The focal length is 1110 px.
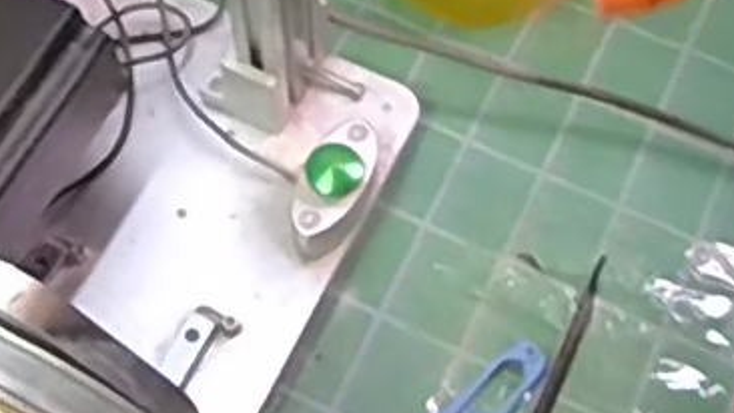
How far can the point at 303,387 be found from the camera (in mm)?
474

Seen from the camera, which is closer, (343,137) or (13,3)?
(13,3)

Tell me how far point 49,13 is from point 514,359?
0.232 m

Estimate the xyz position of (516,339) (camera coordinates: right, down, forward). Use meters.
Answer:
(0.065, 0.058, 0.478)

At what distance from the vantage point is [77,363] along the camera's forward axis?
10.95 inches

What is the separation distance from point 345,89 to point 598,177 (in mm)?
125

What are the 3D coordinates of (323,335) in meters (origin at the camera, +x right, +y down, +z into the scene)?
(-0.019, 0.056, 0.485)

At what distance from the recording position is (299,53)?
0.499 metres

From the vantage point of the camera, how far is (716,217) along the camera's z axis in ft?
1.677

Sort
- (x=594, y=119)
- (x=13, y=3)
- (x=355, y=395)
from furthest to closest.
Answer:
(x=594, y=119) > (x=355, y=395) > (x=13, y=3)

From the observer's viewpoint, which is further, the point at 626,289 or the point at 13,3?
the point at 626,289

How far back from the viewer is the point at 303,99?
0.512 meters

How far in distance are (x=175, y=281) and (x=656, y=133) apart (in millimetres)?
236

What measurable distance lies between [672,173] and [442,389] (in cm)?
15.5

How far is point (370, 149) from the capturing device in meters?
0.471

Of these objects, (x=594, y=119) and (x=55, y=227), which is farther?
(x=594, y=119)

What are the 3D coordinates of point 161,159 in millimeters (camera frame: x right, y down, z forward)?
(-91, -21, 502)

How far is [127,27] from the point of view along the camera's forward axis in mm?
520

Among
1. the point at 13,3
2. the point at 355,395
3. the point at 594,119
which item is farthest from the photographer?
the point at 594,119

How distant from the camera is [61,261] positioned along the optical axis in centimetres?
47.1

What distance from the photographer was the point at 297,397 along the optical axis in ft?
1.550

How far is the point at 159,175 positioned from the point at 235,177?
3.4 centimetres
